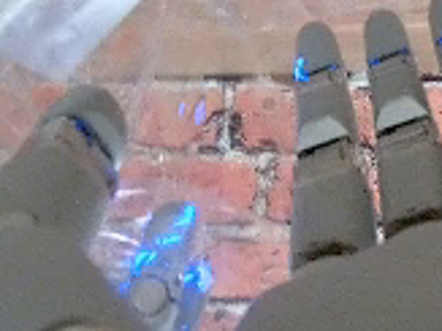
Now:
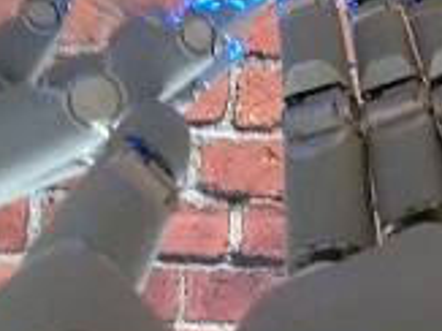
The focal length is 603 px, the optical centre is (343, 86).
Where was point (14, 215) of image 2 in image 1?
out of view
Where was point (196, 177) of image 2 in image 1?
out of view
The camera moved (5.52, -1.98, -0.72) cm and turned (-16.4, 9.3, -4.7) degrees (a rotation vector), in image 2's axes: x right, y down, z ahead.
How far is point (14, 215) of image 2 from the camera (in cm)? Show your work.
Same point in image 1: out of view, so can't triangulate
Estimated depth ≈ 61.5 cm
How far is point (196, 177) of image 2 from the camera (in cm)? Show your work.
Same point in image 1: out of view, so can't triangulate
Estimated depth ≈ 62.9 cm
